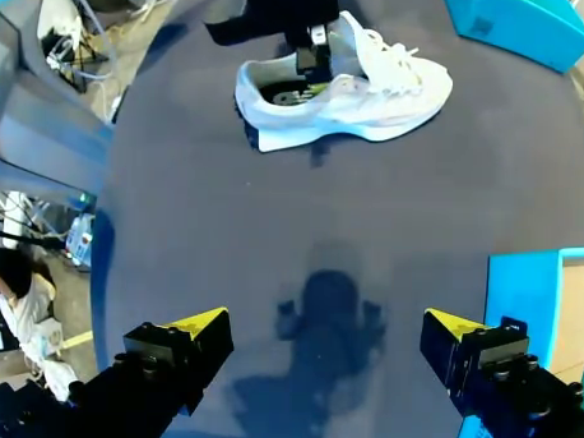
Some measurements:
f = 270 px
<question>How far is the spot at pixel [204, 409] to the spot at pixel [423, 266]? Give it in cm. Round it. Return JSON.</question>
<answer>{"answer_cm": 38}</answer>
<question>How much depth separates the white sneaker at [348, 93] from the spot at pixel [423, 266]? Give it in cm. Round it. Return JSON.</question>
<answer>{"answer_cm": 5}</answer>
<question>Depth to the spot at pixel [269, 404], please. Give it in cm. Round it. Return JSON.</question>
<answer>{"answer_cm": 31}</answer>
<question>how far is the white sneaker at [348, 93] from the spot at pixel [482, 49] in real life
Give it in cm. Round it. Return JSON.</question>
<answer>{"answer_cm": 35}</answer>
